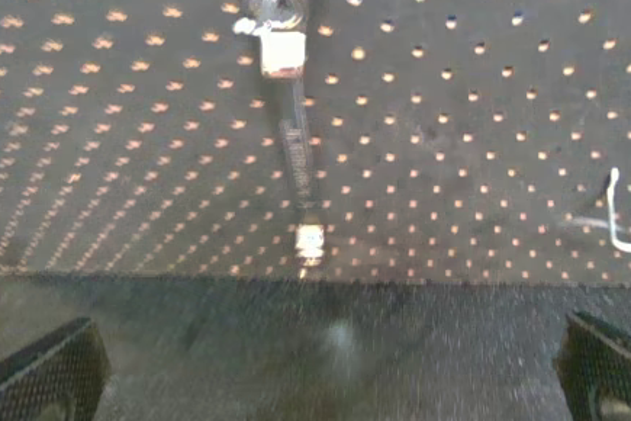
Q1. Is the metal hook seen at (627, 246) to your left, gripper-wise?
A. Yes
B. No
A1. B

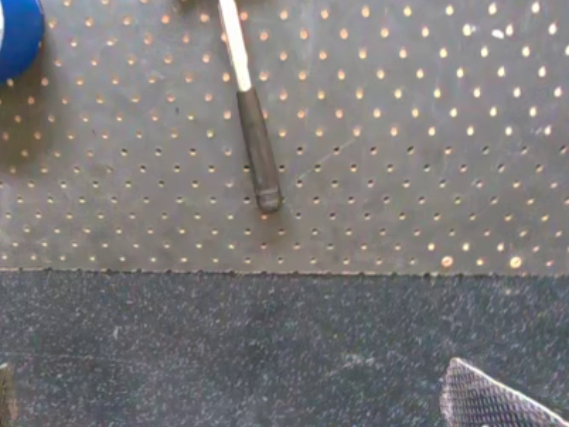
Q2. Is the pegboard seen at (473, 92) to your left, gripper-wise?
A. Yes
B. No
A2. B

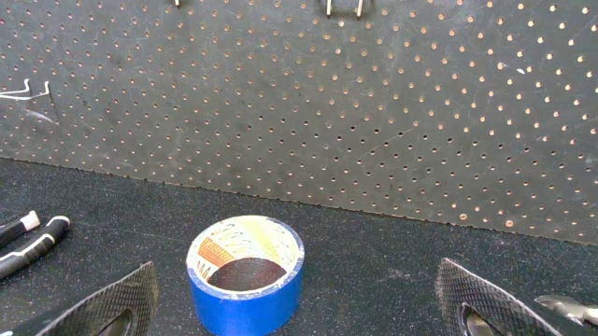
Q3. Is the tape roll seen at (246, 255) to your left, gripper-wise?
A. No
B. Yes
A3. B

